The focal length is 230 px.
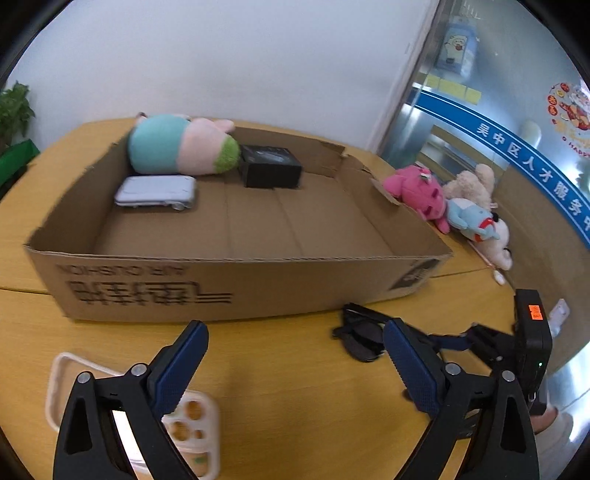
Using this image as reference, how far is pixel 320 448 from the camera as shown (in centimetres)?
13.1

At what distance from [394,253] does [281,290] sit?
253mm

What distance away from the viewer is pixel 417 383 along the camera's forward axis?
0.069 metres

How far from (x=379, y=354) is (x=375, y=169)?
0.743m

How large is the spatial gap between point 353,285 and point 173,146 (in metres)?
0.307

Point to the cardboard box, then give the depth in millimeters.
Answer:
(236, 281), 147 millimeters

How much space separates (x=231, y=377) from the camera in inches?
6.23

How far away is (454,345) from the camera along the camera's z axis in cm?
20.9

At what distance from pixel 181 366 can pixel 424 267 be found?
0.251 m

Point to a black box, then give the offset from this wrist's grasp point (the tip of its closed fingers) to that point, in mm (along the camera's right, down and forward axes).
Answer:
(271, 172), offset (-39, -173, 226)

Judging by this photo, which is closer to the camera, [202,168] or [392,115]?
[202,168]

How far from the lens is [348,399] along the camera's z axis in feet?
0.557

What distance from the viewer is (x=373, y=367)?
0.201 metres

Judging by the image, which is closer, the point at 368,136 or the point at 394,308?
the point at 394,308

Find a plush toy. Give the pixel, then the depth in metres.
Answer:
[177, 146], 0.273 metres

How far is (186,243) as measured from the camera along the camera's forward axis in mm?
233

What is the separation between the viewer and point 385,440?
5.62 inches

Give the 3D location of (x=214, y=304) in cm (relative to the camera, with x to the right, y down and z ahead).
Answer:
(-6.1, 3.6, 16.1)

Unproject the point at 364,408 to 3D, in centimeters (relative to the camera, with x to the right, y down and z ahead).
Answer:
(6.3, 13.9, 16.5)

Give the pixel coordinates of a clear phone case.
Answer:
[184,425]

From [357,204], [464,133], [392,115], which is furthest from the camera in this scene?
[392,115]
